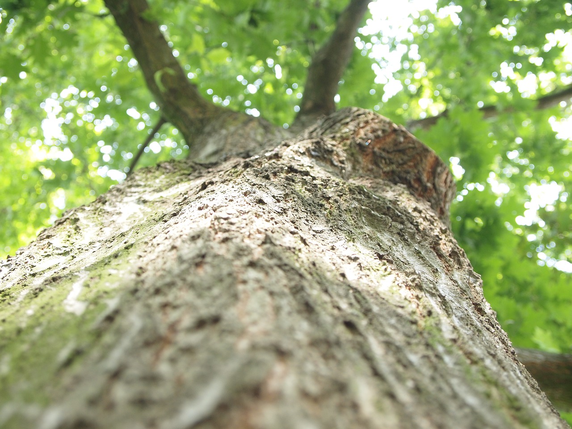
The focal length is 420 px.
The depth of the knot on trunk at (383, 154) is 0.60 m.
